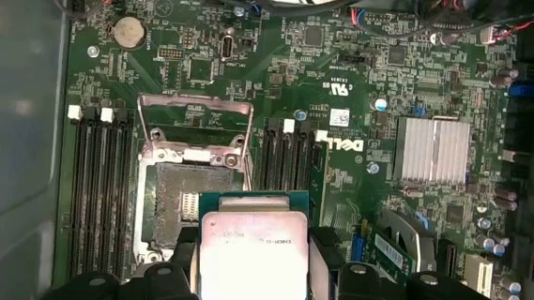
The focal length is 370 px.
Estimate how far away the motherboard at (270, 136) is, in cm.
25.5
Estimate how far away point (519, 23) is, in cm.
25.4
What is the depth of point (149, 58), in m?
0.25
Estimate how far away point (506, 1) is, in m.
0.25
